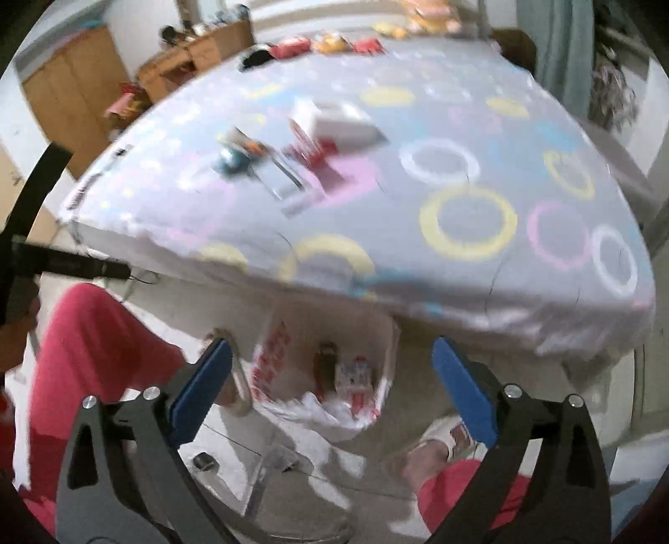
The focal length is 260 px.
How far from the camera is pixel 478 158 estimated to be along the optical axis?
0.942 feet

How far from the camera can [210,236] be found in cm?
28.7

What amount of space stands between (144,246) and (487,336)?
0.519m

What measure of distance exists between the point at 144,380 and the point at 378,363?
1.500ft

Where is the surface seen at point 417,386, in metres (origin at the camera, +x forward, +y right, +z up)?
(0.547, 0.197, -0.282)

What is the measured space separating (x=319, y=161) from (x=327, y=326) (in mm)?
386

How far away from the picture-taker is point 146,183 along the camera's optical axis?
40.2 cm

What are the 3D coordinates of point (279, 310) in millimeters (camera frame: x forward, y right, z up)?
(475, -104, -80)

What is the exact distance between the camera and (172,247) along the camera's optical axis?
0.295 m

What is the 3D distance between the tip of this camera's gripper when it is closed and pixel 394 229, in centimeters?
14.6

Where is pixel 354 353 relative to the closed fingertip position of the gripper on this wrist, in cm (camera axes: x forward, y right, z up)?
(45.5, 4.7, -16.4)

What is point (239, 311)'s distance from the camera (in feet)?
2.383

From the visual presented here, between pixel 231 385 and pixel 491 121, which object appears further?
pixel 231 385

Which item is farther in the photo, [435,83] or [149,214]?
[435,83]

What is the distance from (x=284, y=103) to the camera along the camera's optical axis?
48.0 cm

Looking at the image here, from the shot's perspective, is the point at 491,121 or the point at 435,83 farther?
the point at 435,83

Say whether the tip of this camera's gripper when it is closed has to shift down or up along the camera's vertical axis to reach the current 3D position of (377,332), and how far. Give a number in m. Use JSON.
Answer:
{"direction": "down", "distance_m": 0.089}

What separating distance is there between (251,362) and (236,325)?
0.408ft

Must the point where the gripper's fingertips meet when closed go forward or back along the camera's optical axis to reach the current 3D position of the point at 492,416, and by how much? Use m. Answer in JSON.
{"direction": "back", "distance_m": 0.070}

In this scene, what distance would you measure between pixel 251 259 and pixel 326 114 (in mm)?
206

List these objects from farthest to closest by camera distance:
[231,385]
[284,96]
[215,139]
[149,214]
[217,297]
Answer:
[217,297] > [231,385] > [284,96] > [215,139] > [149,214]

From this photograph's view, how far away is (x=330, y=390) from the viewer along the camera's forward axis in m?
0.548

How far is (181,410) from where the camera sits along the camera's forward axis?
63 millimetres

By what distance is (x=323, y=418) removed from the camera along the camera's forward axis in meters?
0.350

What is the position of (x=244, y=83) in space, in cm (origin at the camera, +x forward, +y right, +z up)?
(68.4, -31.2, 63.7)

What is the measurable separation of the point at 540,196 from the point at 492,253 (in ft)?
0.443

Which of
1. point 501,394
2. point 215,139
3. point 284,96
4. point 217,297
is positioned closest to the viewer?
point 501,394
